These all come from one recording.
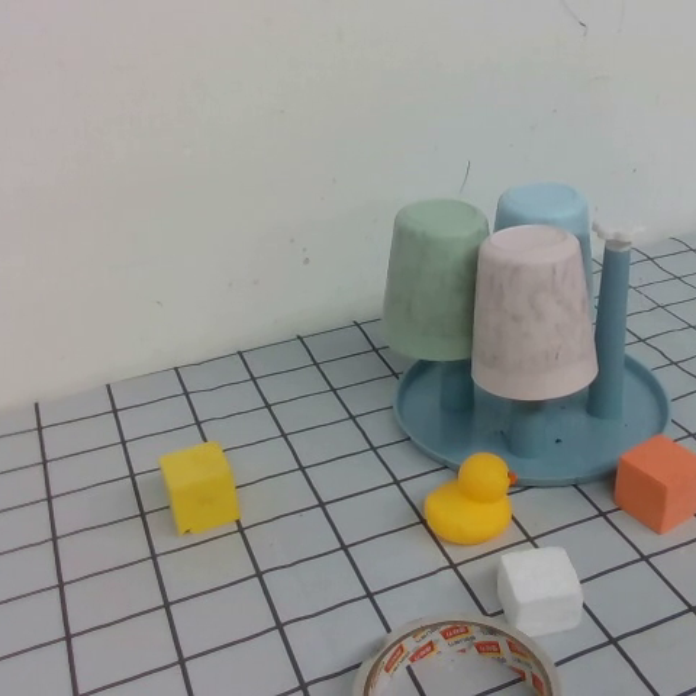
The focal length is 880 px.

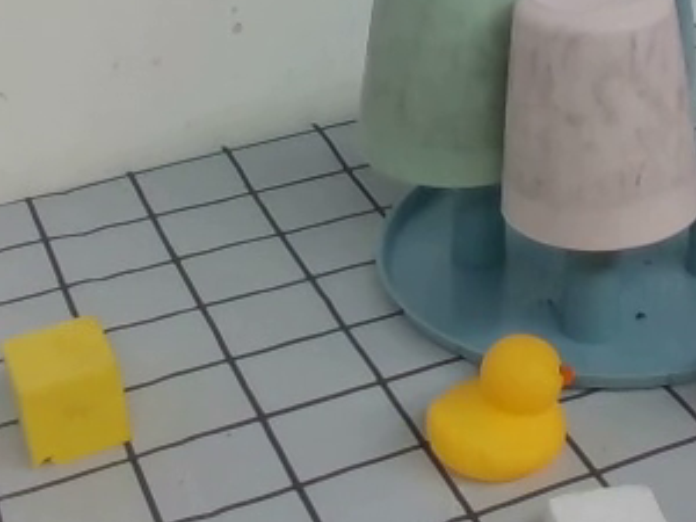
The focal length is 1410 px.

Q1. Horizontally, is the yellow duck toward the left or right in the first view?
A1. Right

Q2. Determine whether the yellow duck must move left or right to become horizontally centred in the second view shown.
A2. Left

